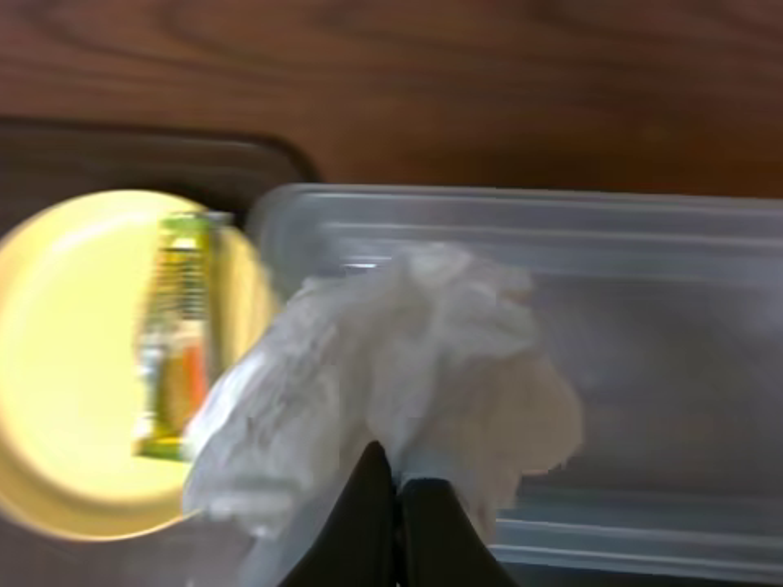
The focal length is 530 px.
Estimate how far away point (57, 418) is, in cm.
29.7
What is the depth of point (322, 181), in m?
0.32
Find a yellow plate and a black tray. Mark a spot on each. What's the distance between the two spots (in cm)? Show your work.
Yellow plate: pixel (44, 390), depth ≈ 30.0 cm
Black tray: pixel (38, 163), depth ≈ 32.5 cm
Gap across the image ≈ 13.7 cm
Depth gap = 32.5 - 30.0 = 2.5 cm
Distance = sqrt(gap across the image^2 + depth gap^2) = sqrt(13.7^2 + 2.5^2) = 13.9 cm
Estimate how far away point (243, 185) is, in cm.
31.4
